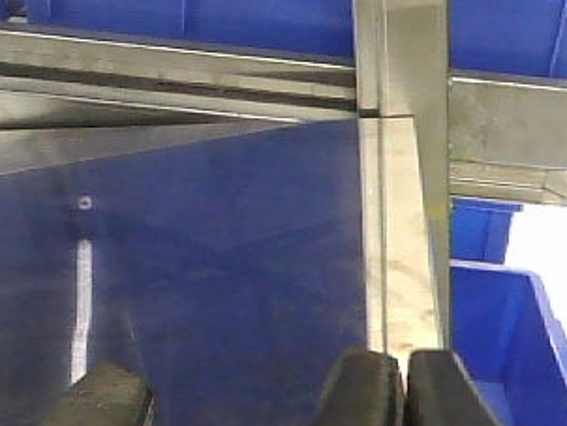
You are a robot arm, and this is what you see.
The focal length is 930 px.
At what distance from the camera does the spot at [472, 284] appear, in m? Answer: Close to 1.23 m.
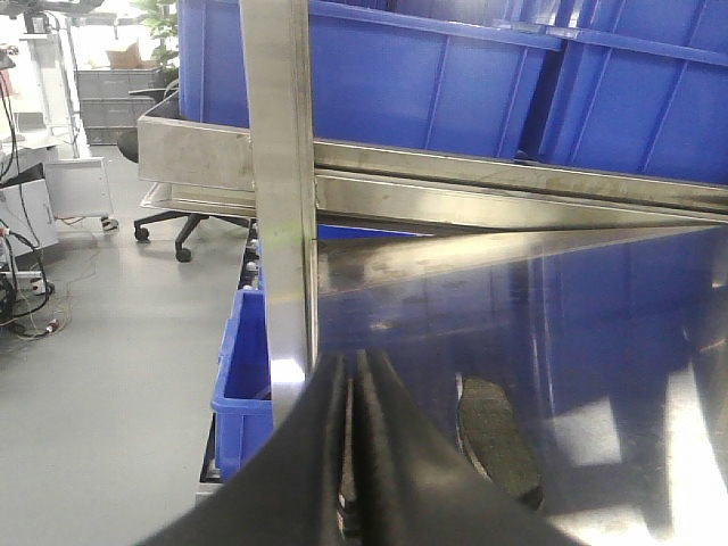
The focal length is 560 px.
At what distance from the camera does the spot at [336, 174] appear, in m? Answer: Close to 0.62 m.
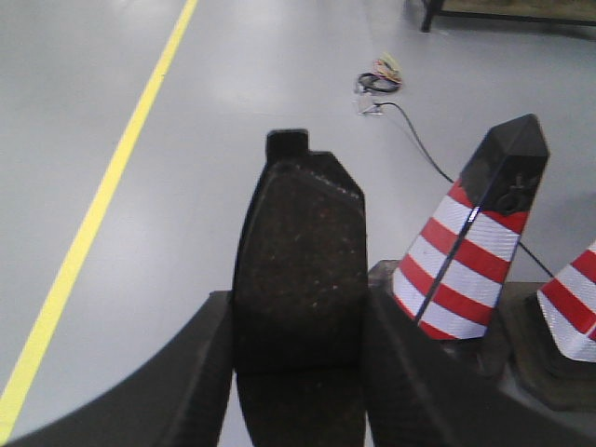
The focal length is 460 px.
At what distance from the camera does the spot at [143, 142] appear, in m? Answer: Close to 1.73 m.
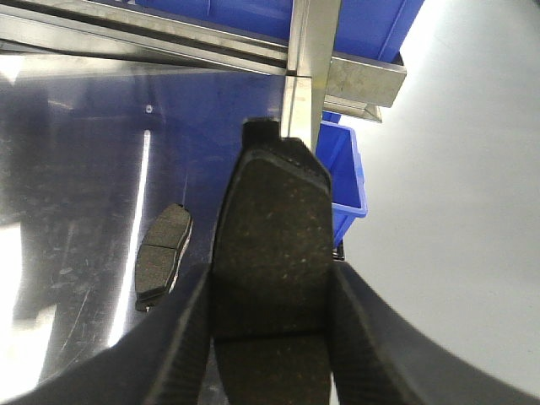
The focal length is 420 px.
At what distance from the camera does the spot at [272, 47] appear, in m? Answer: Close to 0.65 m.
